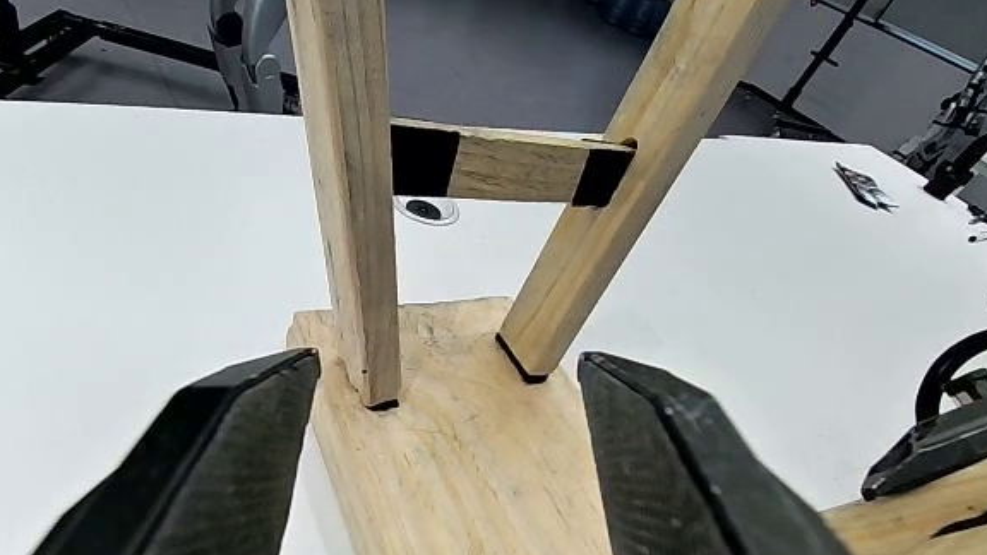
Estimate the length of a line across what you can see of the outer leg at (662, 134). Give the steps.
Real size ≈ 3.3 cm
Endpoints: (619, 109), (692, 151)
Apparent size = √((692 − 619)² + (151 − 109)²) = 84 px
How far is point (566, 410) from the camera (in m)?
0.266
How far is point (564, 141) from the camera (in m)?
0.192
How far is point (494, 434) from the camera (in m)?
0.238
